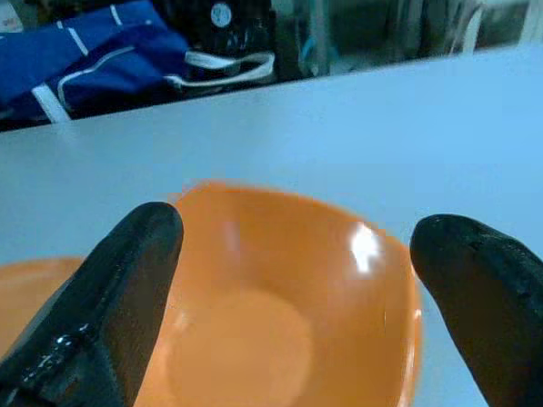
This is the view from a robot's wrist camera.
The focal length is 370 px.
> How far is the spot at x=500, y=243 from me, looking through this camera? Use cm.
roughly 8 cm
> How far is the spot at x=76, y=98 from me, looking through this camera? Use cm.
roughly 59 cm
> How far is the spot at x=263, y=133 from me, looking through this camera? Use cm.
roughly 45 cm
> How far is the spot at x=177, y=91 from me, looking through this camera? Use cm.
roughly 64 cm
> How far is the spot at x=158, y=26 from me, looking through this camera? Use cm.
roughly 61 cm
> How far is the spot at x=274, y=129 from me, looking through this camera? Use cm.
roughly 45 cm
